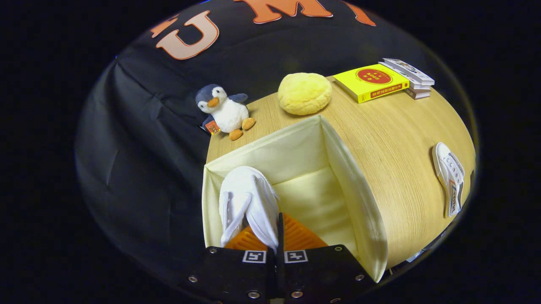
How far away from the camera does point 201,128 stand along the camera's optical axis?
2.436ft

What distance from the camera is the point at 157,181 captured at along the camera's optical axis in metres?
0.505

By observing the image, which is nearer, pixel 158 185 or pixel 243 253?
pixel 243 253

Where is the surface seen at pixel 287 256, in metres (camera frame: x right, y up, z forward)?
(0.007, -0.067, 0.061)

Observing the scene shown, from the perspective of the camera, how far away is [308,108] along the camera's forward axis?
0.337 m

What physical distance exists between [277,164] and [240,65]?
55.0cm

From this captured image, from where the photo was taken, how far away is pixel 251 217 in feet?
0.350

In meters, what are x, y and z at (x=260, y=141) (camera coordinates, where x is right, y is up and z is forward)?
(-0.020, 0.026, 0.189)

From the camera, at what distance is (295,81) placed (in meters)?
0.305

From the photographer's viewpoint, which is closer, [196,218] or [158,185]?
[158,185]

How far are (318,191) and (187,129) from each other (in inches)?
30.69

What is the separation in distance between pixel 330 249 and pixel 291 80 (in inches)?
15.44

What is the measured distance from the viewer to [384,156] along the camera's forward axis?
9.63 inches

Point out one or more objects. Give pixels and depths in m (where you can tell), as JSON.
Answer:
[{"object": "open box", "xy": [364, 202]}, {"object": "yellow cushion", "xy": [304, 93], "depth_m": 0.307}, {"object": "yellow book", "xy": [372, 82], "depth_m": 0.294}, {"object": "table", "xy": [406, 139]}, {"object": "toy penguin", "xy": [224, 111], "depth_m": 0.382}]

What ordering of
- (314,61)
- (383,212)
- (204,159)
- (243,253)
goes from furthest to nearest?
(204,159)
(314,61)
(383,212)
(243,253)

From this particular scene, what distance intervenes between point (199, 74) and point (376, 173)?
0.788 metres

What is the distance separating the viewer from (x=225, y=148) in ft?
1.521

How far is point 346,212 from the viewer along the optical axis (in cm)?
20.9
